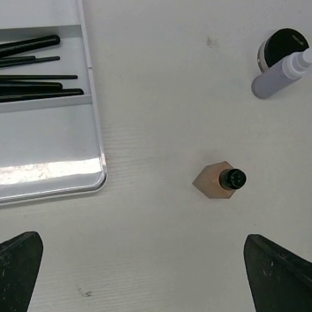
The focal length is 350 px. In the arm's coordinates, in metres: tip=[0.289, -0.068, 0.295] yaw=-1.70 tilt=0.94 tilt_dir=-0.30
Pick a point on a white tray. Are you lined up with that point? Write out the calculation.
White tray: pixel (9, 142)
Spot straight below the gripper: (99, 222)
Offset right in the picture ≈ -0.105 m
Offset up in the picture ≈ 0.092 m
Picture right, in the arm's axes = (cos(yaw), sin(yaw)) = (cos(-1.70), sin(-1.70)) = (-0.129, -0.992)
Picture up, in the arm's axes = (-sin(yaw), cos(yaw)) = (0.992, -0.129)
Move = offset right × picture right + offset up × picture up = -0.105 × (-0.129, -0.992) + 0.092 × (0.992, -0.129) = (0.105, 0.092) m
Goal = tip + move = (0.289, -0.068) + (0.105, 0.092) = (0.394, 0.024) m
Length of the move = √(0.105² + 0.092²) = 0.140 m
Lined up (within 0.02 m)? 0.140 ≥ 0.02, so no
